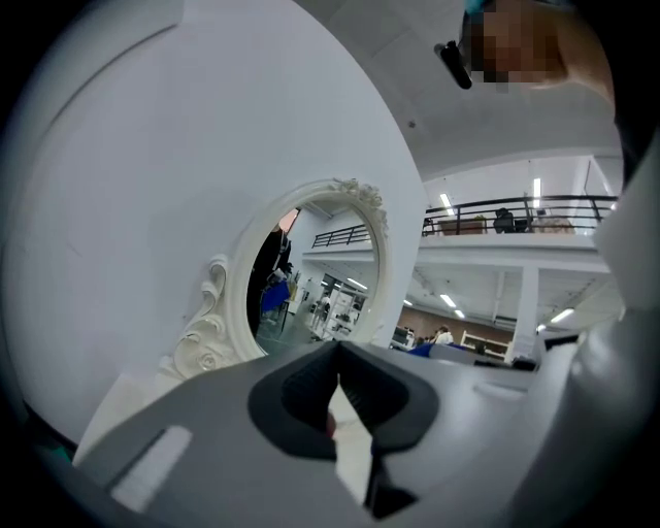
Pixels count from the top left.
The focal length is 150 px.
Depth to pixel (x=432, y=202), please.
About 4.12 meters
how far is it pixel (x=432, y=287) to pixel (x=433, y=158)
About 3.50 meters
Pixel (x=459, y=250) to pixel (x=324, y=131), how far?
About 2.74 meters
